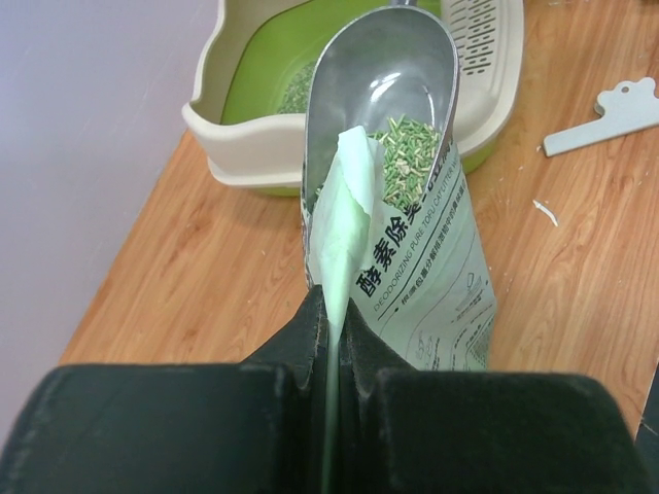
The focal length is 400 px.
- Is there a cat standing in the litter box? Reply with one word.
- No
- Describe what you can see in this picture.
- A metal scoop rests in an open bag of green tofu cat litter on a wooden floor, with a cream and green litter box behind it and my dark gripper holding the bag's edge.
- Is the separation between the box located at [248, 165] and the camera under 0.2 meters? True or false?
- False.
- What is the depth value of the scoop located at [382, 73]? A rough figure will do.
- I'd estimate 0.22 meters.
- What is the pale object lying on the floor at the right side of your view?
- It is a pale grey or white clip with a long flat handle.
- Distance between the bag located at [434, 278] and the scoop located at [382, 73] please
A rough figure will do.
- Somewhere around 0.11 meters.
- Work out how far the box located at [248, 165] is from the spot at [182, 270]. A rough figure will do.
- roughly 0.23 meters
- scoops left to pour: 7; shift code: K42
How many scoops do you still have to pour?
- I still have 7 scoops to pour.
